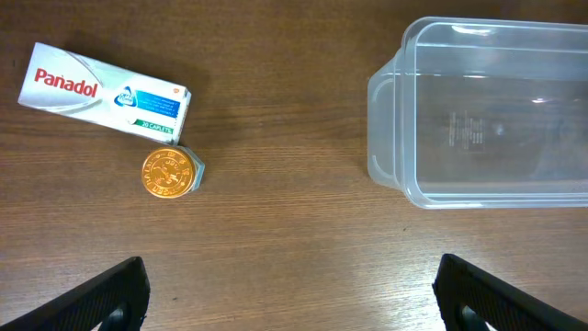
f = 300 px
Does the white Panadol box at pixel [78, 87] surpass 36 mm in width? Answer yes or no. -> yes
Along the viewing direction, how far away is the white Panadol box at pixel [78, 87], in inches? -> It's about 9.4 in away.
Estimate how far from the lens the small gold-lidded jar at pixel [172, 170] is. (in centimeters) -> That's 22.5 cm.
